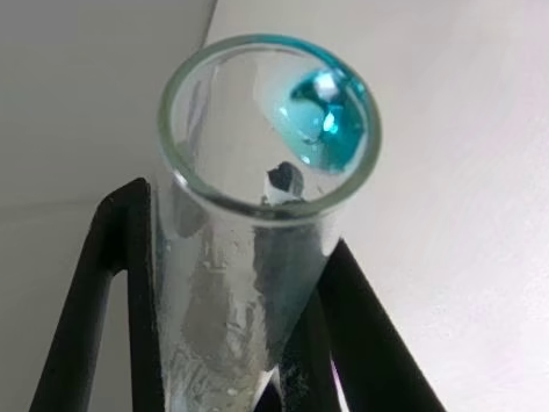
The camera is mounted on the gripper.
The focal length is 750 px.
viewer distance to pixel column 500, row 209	35.0 cm.
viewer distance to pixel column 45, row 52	48.8 cm.
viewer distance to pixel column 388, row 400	9.0 cm.
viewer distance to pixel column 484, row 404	37.3 cm.
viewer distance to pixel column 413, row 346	40.8 cm.
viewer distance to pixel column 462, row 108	35.9 cm.
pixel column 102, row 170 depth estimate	59.7 cm.
